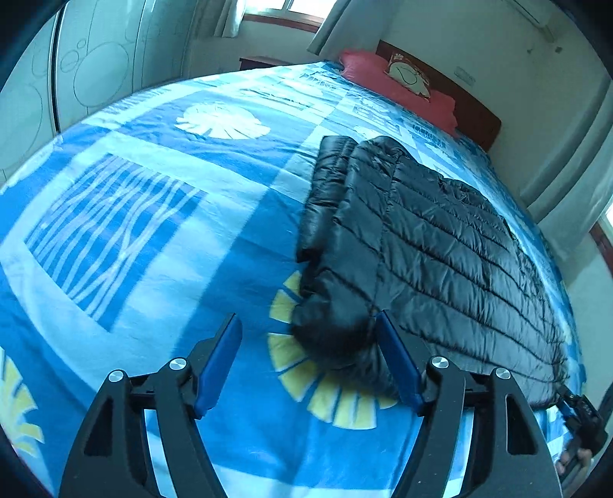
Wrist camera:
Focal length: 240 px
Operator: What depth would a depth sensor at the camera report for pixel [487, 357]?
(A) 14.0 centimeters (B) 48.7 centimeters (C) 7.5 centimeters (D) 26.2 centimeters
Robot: A
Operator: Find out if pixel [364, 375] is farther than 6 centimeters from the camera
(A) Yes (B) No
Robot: A
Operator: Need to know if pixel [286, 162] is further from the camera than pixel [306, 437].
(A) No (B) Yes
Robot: B
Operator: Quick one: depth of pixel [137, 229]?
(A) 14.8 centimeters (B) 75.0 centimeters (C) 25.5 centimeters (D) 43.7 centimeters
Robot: A
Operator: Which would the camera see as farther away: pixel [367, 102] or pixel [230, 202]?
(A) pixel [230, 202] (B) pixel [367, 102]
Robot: B
